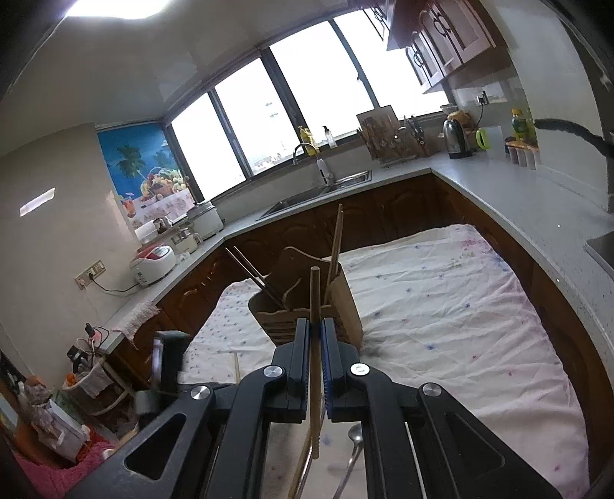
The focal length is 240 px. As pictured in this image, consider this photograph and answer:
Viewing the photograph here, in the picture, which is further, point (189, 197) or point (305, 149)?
point (189, 197)

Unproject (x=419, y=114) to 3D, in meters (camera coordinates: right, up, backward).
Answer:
(0.805, 1.100, -1.367)

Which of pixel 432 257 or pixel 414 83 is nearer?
pixel 432 257

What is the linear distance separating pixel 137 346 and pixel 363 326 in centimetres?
105.8

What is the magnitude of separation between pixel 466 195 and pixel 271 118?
1.591 m

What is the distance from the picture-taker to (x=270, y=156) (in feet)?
5.814

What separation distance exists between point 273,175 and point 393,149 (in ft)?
3.121

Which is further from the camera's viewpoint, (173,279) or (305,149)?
(305,149)

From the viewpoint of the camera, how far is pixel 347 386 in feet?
0.236

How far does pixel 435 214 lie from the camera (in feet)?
3.672

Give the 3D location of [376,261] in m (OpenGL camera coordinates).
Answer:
(0.155, 0.001, -0.543)

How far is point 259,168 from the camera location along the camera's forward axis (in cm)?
184.1

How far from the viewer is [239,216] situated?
6.711ft

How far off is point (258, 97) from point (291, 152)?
1.877 ft

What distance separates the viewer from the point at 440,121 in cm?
123.3

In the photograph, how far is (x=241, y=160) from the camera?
1.806m

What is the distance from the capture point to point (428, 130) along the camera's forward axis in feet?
4.175

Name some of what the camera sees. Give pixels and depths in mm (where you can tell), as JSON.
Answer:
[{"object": "cloth-covered table", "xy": [461, 307], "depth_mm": 316}, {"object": "sink", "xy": [322, 188]}]
